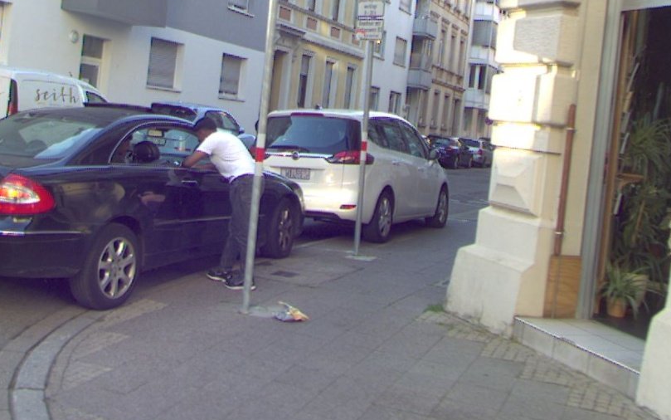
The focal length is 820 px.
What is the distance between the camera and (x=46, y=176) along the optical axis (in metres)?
5.33

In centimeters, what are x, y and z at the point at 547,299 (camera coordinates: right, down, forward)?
(145, 57, 598)

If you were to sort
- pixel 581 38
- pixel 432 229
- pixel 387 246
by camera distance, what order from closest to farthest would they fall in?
pixel 581 38, pixel 387 246, pixel 432 229

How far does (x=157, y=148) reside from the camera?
22.4 ft

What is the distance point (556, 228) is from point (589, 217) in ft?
0.81

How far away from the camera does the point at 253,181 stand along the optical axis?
268 inches

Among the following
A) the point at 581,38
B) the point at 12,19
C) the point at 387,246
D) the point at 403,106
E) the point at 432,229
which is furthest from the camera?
the point at 403,106

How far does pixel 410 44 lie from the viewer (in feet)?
144

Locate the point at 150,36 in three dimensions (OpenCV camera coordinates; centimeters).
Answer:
(-504, -451, 2155)

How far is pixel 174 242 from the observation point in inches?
262

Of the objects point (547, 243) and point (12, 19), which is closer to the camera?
point (547, 243)

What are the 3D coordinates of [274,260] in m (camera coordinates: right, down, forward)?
(-0.62, 0.48, 8.31)

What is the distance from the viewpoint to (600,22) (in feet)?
19.2

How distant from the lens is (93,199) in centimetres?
568

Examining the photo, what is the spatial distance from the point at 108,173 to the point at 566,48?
335 centimetres

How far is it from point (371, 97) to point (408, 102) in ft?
19.9

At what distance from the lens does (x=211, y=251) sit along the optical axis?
24.4 ft

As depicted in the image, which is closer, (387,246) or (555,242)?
(555,242)

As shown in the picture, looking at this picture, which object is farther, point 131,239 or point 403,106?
point 403,106

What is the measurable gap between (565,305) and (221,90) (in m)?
21.2

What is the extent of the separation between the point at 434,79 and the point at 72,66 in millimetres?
32531

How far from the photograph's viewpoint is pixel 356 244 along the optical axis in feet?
33.9

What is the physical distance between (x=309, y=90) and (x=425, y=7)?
16.0 metres
